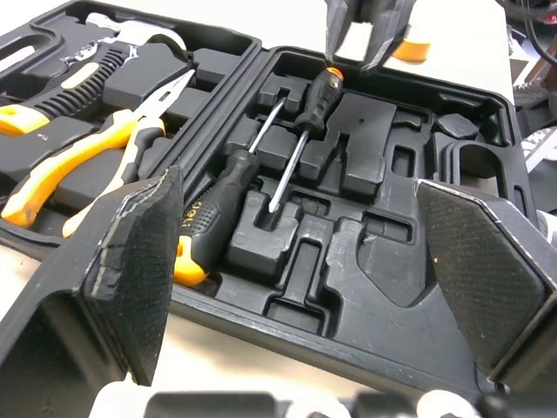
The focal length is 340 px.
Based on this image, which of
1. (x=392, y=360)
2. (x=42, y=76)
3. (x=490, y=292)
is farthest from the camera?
(x=42, y=76)

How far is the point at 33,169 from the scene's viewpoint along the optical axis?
19.1 cm

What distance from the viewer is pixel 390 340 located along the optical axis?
0.15 meters

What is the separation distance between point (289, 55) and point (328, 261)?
18.5 cm

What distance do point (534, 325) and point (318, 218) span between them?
0.471ft

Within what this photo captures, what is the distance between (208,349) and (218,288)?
2.8cm

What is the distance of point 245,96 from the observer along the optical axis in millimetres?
242

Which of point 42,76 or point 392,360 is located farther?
point 42,76

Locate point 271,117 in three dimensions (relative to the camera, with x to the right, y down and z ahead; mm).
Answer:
(-5, -64, 238)

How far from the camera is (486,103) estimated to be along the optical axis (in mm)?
264

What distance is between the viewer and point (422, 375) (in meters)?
0.13

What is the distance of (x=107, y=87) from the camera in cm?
24.0

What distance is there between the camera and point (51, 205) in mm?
192

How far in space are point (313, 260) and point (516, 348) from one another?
0.395 ft

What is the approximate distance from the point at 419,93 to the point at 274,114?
12.3cm

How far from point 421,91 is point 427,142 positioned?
0.167ft

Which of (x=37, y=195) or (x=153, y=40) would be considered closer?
(x=37, y=195)

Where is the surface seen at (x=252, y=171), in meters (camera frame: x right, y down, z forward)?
(-0.016, -0.022, 0.209)

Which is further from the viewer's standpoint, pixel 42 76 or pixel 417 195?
pixel 42 76

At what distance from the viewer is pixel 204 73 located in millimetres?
260

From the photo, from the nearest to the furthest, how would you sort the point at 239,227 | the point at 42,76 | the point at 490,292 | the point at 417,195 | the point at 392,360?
the point at 490,292 → the point at 417,195 → the point at 392,360 → the point at 239,227 → the point at 42,76

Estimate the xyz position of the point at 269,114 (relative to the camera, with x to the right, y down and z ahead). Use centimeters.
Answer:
(-0.7, -7.0, 25.4)

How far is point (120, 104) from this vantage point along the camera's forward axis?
24.1 centimetres
